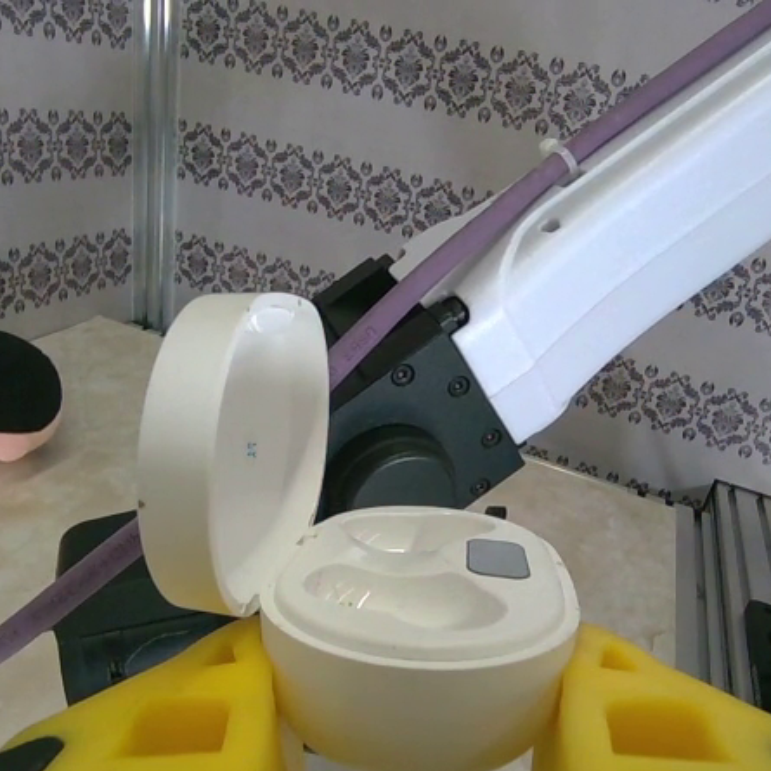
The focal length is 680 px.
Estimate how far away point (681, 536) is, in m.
0.66
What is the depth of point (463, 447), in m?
0.20
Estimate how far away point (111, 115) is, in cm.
75.7
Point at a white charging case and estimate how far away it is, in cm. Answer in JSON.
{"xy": [414, 648], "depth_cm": 6.8}
